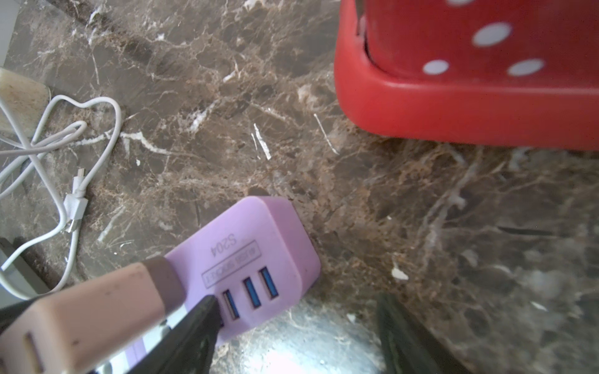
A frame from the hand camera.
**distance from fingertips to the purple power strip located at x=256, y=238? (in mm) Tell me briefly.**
The purple power strip located at x=256, y=238 lies roughly 35 mm from the fingertips.

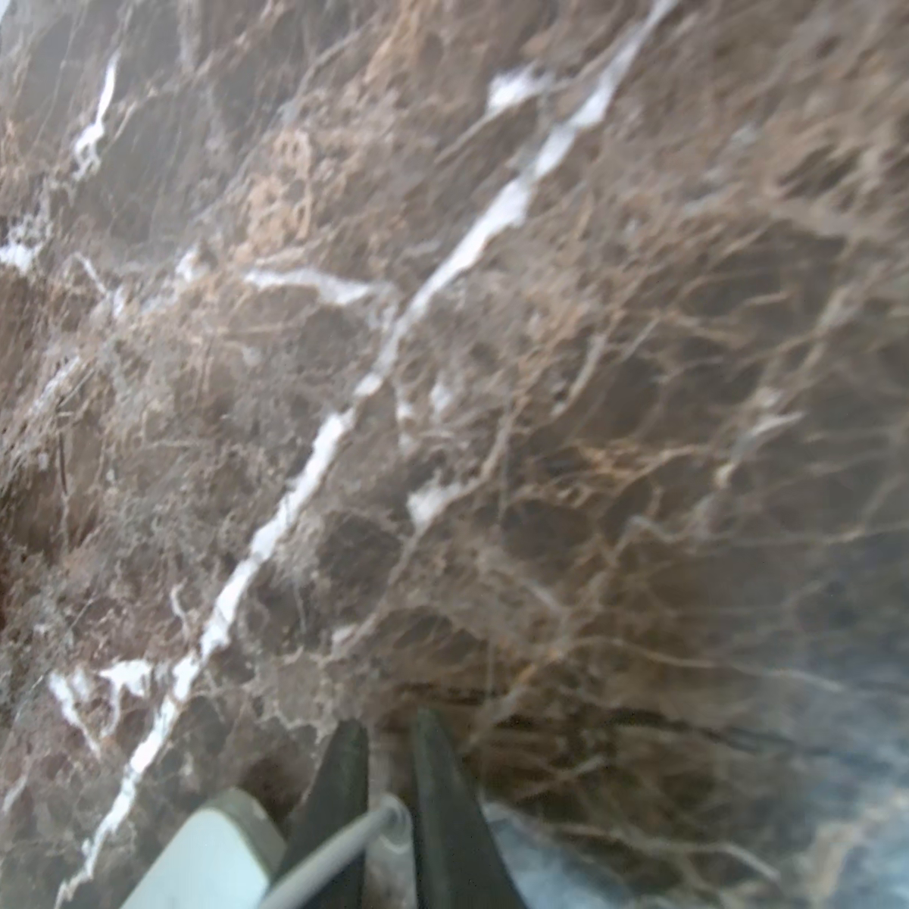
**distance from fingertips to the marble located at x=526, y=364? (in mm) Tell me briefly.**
The marble located at x=526, y=364 lies roughly 69 mm from the fingertips.

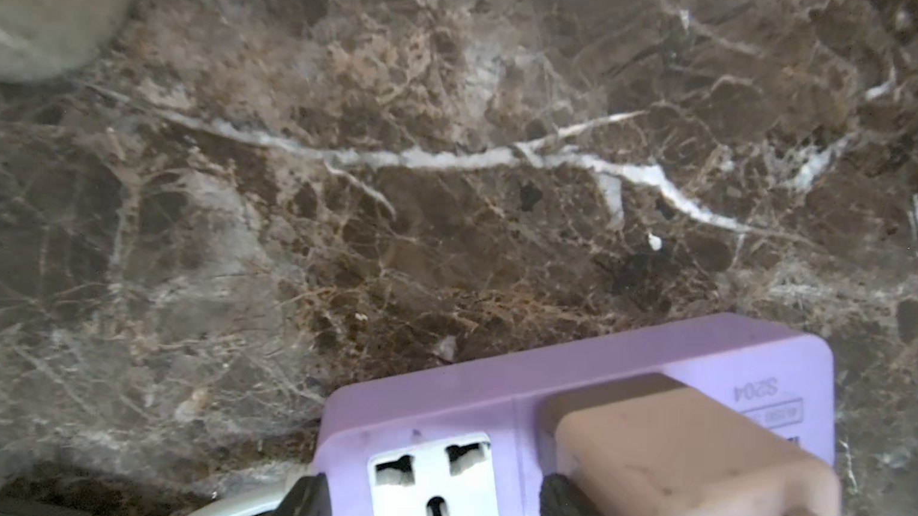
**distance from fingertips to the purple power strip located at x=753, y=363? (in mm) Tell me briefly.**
The purple power strip located at x=753, y=363 lies roughly 102 mm from the fingertips.

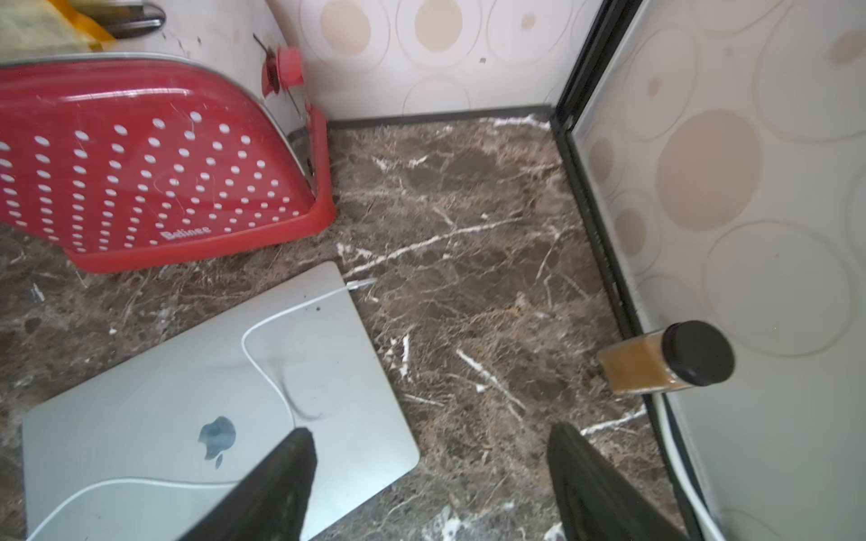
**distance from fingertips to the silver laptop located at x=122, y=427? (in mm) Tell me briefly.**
The silver laptop located at x=122, y=427 lies roughly 343 mm from the fingertips.

